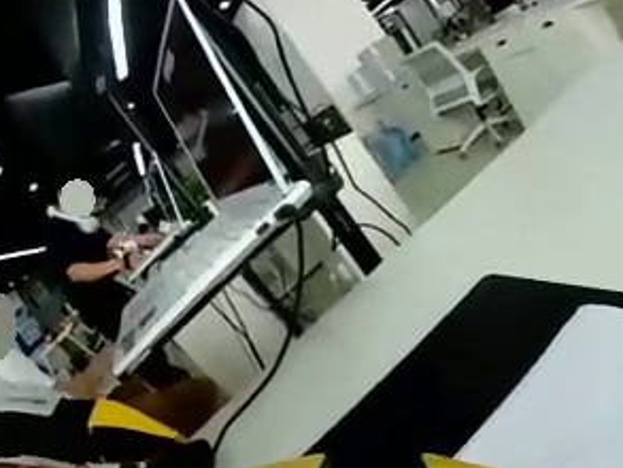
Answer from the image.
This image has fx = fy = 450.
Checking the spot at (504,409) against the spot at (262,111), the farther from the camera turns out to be the spot at (262,111).
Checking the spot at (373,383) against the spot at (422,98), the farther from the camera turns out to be the spot at (422,98).
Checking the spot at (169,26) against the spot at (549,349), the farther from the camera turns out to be the spot at (169,26).
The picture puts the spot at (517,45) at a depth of 229.9 cm.
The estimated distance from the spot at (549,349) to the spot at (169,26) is 49.0 cm.
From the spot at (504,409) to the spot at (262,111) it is 34.0 cm.
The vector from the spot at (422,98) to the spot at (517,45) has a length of 112.4 cm.
